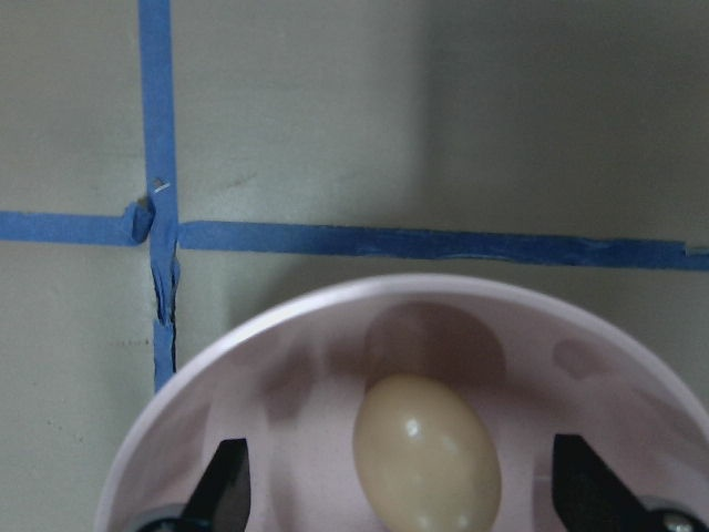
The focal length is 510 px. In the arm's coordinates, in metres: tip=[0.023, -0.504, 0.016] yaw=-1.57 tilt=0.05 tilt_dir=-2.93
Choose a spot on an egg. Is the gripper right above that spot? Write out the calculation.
Egg: pixel (427, 454)
Spot straight below the gripper: (397, 452)
Error right in the image ~ 0.008 m
Error up in the image ~ 0.005 m
Image right, in the arm's axes = (cos(yaw), sin(yaw)) = (cos(-1.57), sin(-1.57)) = (0.001, -1.000)
Image up, in the arm's axes = (-sin(yaw), cos(yaw)) = (1.000, 0.001)
Move = error right * image right + error up * image up = 0.008 * (0.001, -1.000) + 0.005 * (1.000, 0.001) = (0.005, -0.008) m
Target = tip + move = (0.023, -0.504) + (0.005, -0.008) = (0.028, -0.512) m
Distance to move = sqrt(0.005**2 + (-0.008)**2) = 0.009 m
Lined up (within 0.02 m)? 0.009 < 0.02, so yes
